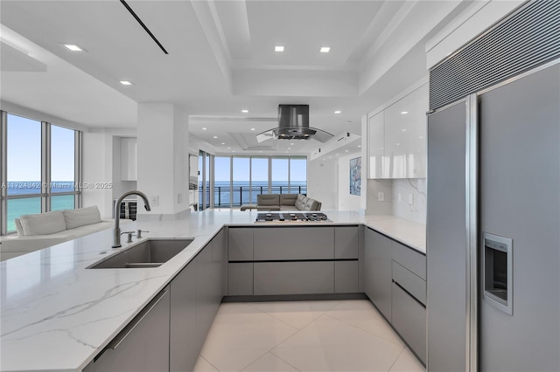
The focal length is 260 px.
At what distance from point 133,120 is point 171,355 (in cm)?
575

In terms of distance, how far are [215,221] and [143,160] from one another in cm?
110

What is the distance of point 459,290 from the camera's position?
130 cm

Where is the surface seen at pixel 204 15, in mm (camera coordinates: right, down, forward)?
(-481, -1086, 1634)

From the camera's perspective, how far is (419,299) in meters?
1.76

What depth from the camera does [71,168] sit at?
6.40 meters

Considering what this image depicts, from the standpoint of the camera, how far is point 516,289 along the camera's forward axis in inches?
38.8

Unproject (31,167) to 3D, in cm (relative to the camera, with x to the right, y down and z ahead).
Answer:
(-506, -38, 525)

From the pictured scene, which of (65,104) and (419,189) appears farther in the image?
(65,104)

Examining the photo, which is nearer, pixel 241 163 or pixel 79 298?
pixel 79 298

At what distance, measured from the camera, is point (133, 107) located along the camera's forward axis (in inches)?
183

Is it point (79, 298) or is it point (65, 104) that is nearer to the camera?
point (79, 298)

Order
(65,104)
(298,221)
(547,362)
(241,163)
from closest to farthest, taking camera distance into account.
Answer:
(547,362), (298,221), (65,104), (241,163)

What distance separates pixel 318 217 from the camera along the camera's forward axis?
307 centimetres

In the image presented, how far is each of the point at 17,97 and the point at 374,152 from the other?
18.4ft

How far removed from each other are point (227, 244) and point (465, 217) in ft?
6.96

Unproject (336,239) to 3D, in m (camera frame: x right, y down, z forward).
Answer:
(0.61, 0.58, 2.78)

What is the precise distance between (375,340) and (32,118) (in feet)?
22.3

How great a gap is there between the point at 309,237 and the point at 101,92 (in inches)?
146

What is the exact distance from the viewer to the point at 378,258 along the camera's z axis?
243cm

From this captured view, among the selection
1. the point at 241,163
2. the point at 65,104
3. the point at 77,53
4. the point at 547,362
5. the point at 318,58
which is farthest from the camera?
the point at 241,163

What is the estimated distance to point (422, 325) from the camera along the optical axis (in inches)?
68.2

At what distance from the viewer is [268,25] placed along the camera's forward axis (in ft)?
6.23
